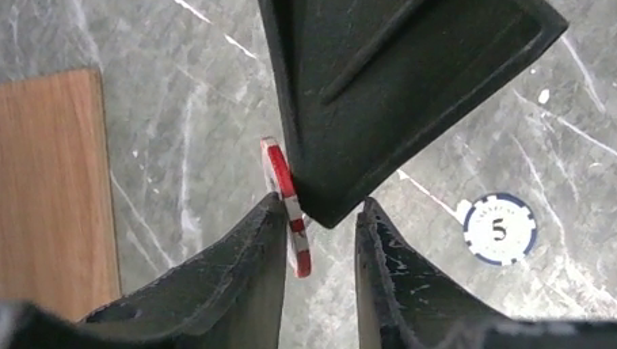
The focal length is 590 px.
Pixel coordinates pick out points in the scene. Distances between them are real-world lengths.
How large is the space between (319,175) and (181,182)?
0.26 m

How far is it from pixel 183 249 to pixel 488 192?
0.654 feet

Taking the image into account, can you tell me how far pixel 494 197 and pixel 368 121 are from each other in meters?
0.22

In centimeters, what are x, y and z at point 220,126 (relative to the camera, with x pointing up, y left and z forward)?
(3.1, 5.6, 38.3)

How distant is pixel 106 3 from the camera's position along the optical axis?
40.5 centimetres

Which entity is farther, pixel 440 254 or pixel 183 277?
pixel 440 254

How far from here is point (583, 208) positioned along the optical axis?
1.045ft

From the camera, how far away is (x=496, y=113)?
330 mm

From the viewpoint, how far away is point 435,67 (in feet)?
0.39

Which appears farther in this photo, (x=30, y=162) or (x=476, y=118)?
(x=30, y=162)

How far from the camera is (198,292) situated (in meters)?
0.09

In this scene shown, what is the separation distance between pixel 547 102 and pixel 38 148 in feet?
1.09

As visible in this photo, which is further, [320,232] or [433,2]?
[320,232]

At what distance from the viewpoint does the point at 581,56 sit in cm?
31.5

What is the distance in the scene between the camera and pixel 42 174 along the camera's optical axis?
16.17 inches

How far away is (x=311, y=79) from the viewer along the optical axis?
13.3cm

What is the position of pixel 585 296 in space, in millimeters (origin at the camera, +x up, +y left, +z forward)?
(-68, -154, 321)
